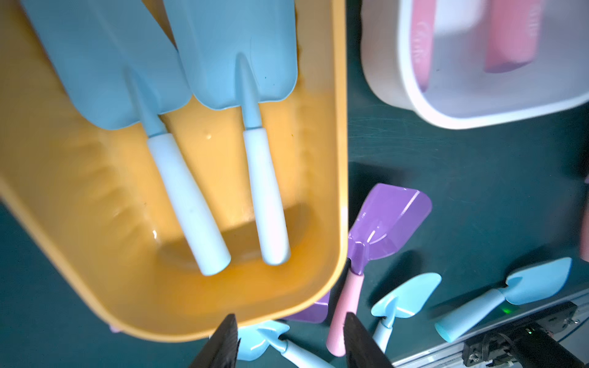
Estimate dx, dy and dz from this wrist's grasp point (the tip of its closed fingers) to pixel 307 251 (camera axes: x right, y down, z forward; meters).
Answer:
(0.014, -0.002, 0.088)

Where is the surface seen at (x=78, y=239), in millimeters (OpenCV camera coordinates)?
(-124, 25, 120)

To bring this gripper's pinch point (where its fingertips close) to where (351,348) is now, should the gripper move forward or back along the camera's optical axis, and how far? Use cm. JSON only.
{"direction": "back", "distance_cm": 2.4}

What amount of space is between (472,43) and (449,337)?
13.02 inches

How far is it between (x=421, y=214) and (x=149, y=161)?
24.1 cm

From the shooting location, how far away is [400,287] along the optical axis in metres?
0.25

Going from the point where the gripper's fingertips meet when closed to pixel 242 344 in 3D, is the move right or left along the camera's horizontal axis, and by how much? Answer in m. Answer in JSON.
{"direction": "left", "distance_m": 0.017}

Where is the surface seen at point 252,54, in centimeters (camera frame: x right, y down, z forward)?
(-2.7, -8.7, 13.9)

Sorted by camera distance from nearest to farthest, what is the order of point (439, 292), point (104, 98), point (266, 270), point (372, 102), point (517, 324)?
1. point (104, 98)
2. point (372, 102)
3. point (266, 270)
4. point (439, 292)
5. point (517, 324)

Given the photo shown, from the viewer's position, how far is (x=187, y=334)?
0.499 feet

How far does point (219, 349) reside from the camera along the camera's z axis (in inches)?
2.60

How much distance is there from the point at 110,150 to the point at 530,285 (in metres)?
0.54

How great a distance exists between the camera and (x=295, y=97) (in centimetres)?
15.2

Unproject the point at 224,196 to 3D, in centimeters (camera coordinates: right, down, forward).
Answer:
(-5.8, 0.3, 17.9)

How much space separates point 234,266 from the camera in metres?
0.20

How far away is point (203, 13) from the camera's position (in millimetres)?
126

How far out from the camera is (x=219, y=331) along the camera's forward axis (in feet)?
0.24

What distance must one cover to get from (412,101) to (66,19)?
0.19 m

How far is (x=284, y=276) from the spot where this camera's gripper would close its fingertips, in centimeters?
8.9

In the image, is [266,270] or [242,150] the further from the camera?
[266,270]

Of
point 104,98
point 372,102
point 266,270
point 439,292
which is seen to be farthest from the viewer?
point 439,292

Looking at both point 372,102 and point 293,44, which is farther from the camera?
point 372,102

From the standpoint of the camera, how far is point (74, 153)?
0.13 meters

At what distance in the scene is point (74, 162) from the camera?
0.412 feet

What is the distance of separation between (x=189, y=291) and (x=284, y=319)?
122mm

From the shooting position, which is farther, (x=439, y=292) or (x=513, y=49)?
(x=439, y=292)

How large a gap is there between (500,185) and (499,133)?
6.2 centimetres
